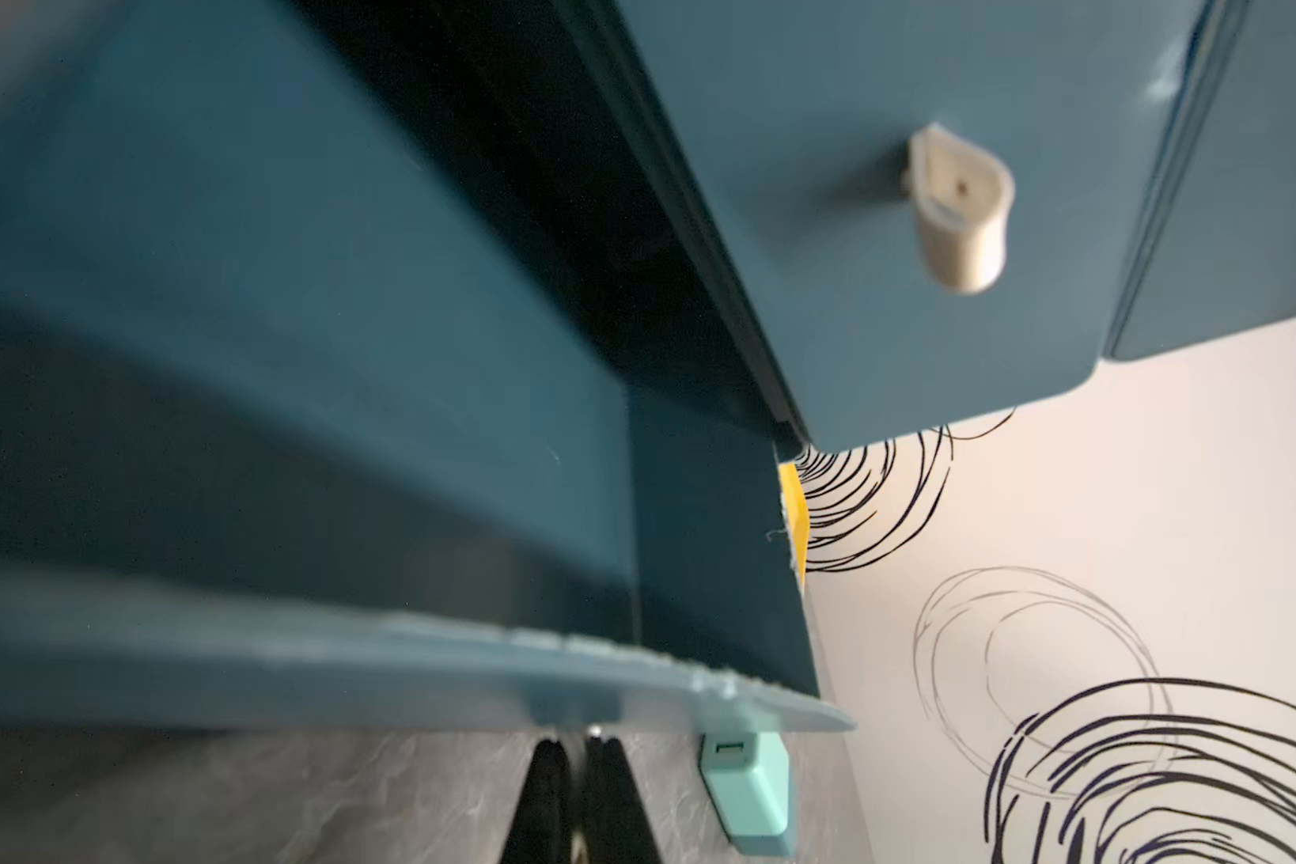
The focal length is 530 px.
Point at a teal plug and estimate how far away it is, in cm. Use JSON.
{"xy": [747, 763], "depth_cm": 21.1}
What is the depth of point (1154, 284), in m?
0.12
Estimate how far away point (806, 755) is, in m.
0.39
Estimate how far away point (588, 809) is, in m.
0.08
